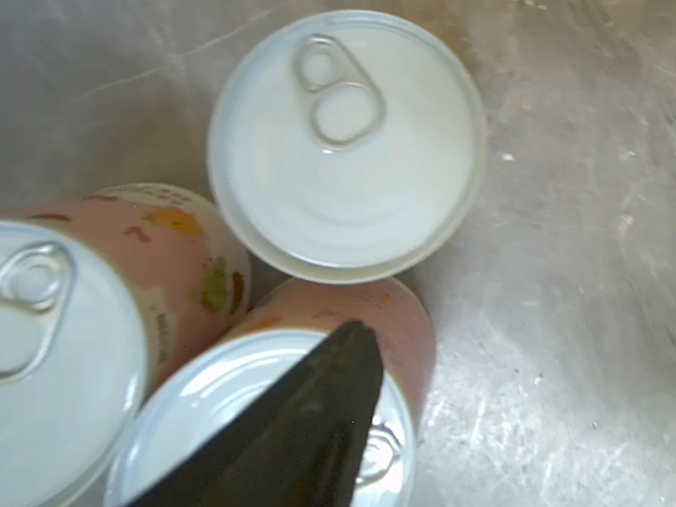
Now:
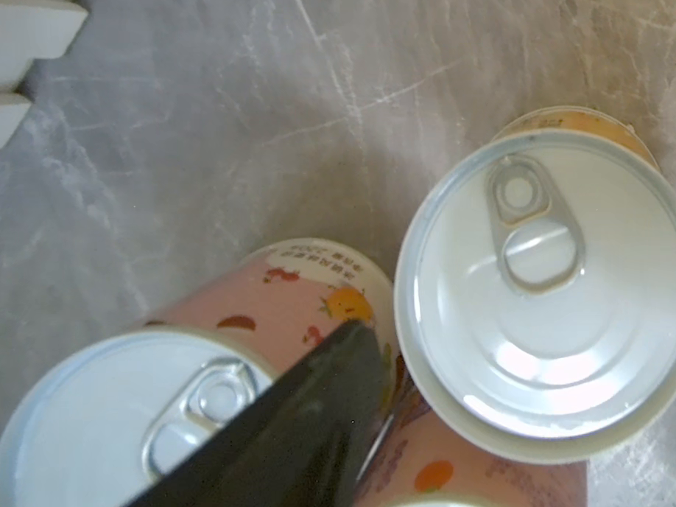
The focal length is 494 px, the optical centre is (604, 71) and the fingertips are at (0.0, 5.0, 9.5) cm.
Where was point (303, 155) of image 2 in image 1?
[121, 106]
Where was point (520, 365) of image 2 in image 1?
[332, 209]
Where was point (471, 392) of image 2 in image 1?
[290, 237]
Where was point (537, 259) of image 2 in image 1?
[341, 120]
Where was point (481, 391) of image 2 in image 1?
[300, 236]
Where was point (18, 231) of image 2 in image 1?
out of view
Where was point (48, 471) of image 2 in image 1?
out of view
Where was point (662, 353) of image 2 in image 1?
[454, 185]
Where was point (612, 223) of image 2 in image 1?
[405, 84]
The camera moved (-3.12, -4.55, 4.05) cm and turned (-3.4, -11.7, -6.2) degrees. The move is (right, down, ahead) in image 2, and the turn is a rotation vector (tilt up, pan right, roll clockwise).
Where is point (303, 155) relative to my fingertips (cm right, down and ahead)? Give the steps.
Match in image 1: (121, 106)
Lens distortion: small
Corrected for the turn = (121, 106) rotated by (3.4, 11.7, 6.2) degrees = (288, 34)
Shift in y = 34 - 155 = -121 px
Pixels from centre = 34 - 71 = -37 px
Depth = (focal length · move down - pixels from centre · move ahead) / shift = (494 · (-4.55) - (-37) · 4.05) / (-121) = (-2247.7 - (-149.85)) / (-121) = -2097.85 / (-121) = 17.3 cm
Right of the camera ≈ -10.5 cm
Down from the camera ≈ 2.8 cm
From the fingertips = (right, down, depth) - fingertips = (-10.5, 2.8, 17.3) - (0.0, 5.0, 9.5) = (-10.5, -2.2, 7.8) cm
Is that point where the fingertips would close? no
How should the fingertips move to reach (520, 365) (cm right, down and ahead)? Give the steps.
Match in image 1: (332, 209)
Lens distortion: small
Corrected for the turn = (332, 209) rotated by (3.4, 11.7, 6.2) degrees = (444, 146)
Shift in y = 146 - 365 = -219 px
Pixels from centre = 146 - 71 = 75 px
Depth = (focal length · move down - pixels from centre · move ahead) / shift = (494 · (-4.55) - 75 · 4.05) / (-219) = (-2247.7 - 303.75) / (-219) = -2551.45 / (-219) = 11.7 cm
Right of the camera ≈ -2.0 cm
Down from the camera ≈ 6.6 cm
From the fingertips = (right, down, depth) - fingertips = (-2.0, 6.6, 11.7) - (0.0, 5.0, 9.5) = (-2.0, 1.6, 2.2) cm
Is that point where the fingertips would close? no
